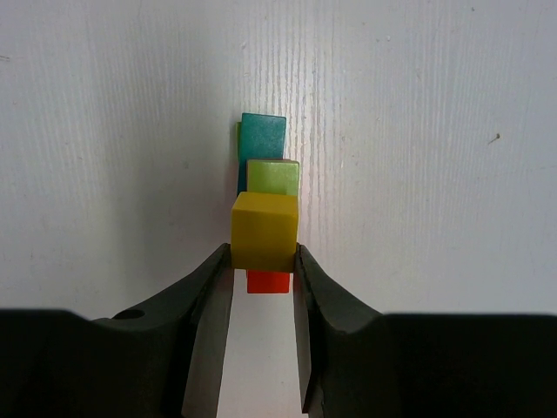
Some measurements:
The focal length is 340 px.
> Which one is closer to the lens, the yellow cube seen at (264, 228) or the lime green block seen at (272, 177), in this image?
yellow cube
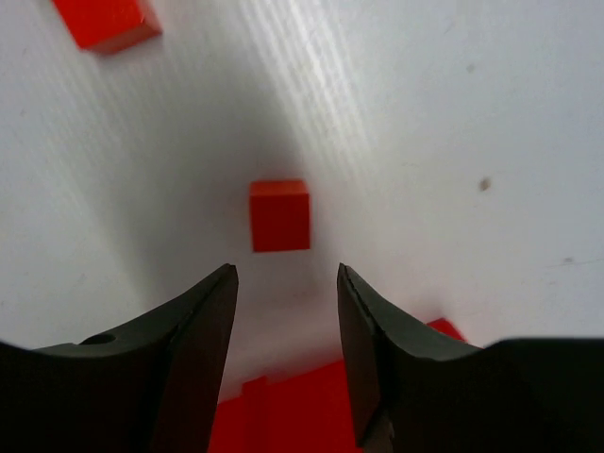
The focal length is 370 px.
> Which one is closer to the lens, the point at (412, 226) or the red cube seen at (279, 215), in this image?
red cube seen at (279, 215)
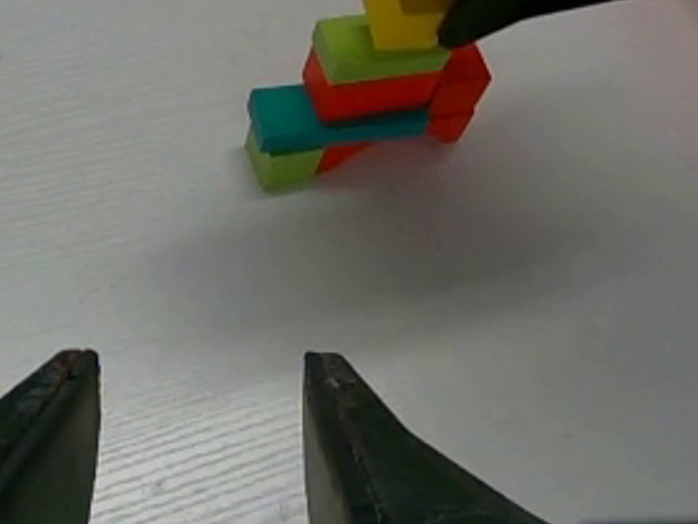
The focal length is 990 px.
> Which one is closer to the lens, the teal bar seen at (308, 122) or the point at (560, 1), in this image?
point at (560, 1)
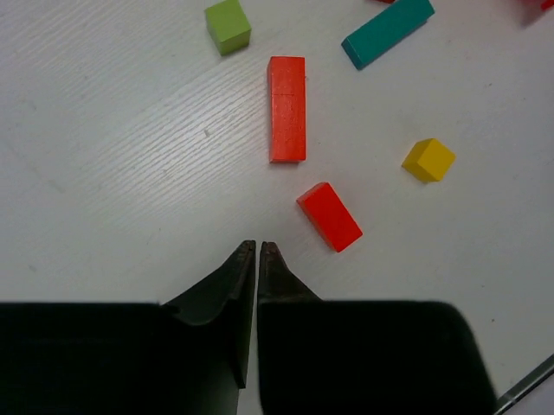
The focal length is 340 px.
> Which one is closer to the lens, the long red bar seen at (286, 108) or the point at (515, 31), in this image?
long red bar seen at (286, 108)
